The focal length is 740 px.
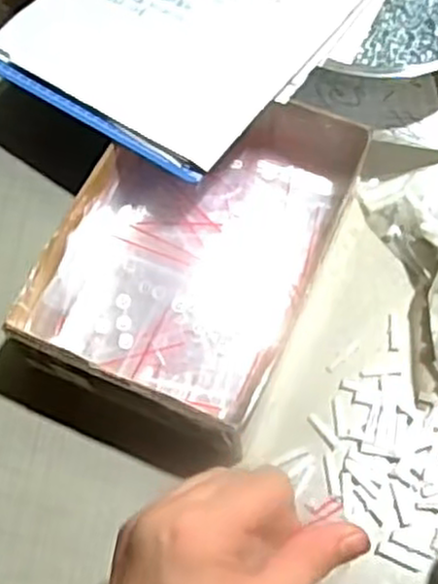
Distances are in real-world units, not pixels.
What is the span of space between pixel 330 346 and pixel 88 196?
0.209 metres

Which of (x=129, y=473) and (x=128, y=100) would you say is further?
(x=128, y=100)

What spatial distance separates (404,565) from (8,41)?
0.483 metres

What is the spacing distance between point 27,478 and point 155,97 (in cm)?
28.8

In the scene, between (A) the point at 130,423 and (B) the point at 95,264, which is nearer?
(A) the point at 130,423

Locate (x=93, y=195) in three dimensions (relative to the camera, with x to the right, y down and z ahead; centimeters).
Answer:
(-9.2, -7.1, 53.8)

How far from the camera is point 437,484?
50.1cm

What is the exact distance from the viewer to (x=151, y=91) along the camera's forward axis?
55.1 centimetres

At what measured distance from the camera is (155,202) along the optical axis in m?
0.570

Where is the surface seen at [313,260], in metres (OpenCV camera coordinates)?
(0.072, -0.024, 0.557)

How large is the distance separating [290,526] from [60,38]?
0.418 meters

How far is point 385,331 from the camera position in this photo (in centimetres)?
54.5

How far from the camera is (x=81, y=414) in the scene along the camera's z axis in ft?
1.702

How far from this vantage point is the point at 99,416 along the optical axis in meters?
0.509

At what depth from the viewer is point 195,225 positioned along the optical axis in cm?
55.4

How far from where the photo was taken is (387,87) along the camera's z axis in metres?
0.634

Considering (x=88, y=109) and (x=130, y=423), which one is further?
(x=88, y=109)

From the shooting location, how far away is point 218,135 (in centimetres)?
52.8

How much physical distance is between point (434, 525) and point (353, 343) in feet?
0.436

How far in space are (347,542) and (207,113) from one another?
1.056 feet

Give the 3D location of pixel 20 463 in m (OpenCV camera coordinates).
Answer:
(-0.136, 0.117, 0.517)
